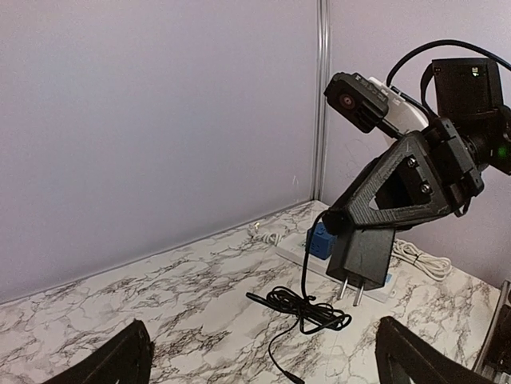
Laterally, the black plug adapter lies away from the gripper tips by 6 centimeters to the right.
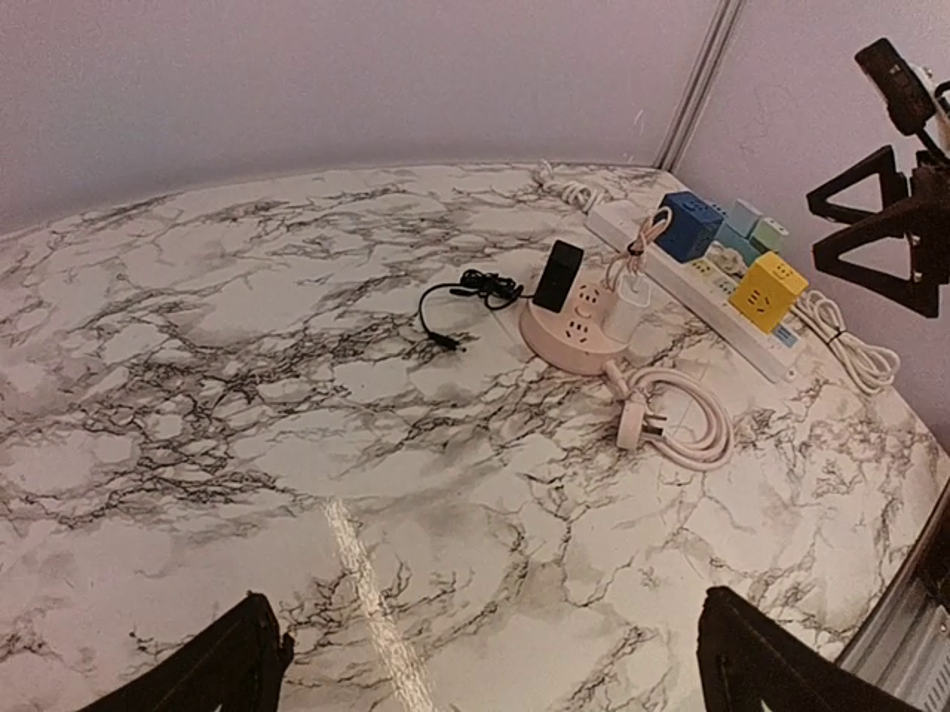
Laterally, the black adapter at (x=566, y=258) lies away from the gripper tips by 6 centimeters to the right.
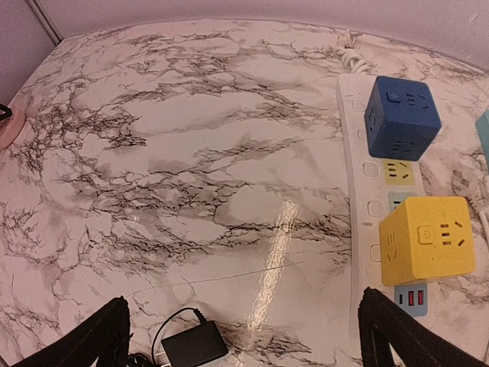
Laterally, the yellow plug lies away from the gripper tips by 13 centimeters to the right.
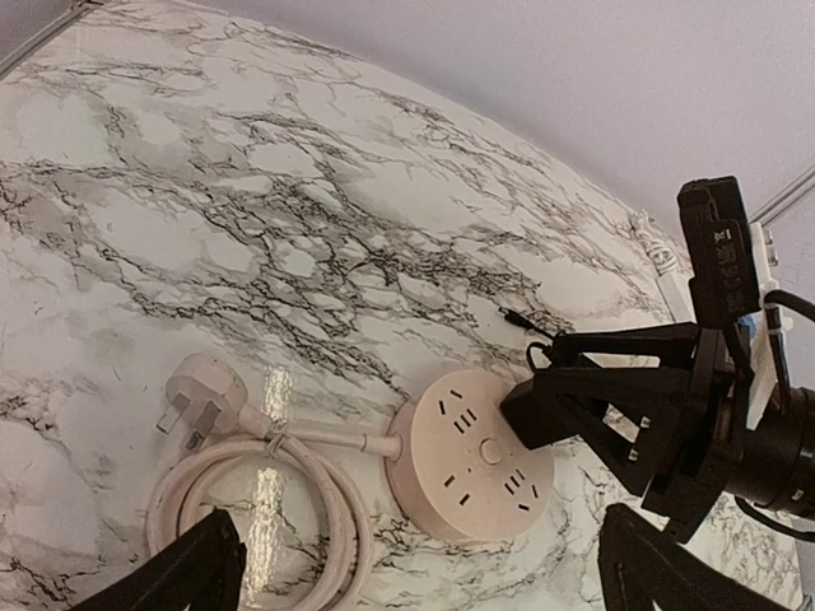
Laterally, the plug at (x=208, y=395) lies away from the gripper tips by 9 centimeters to the left.
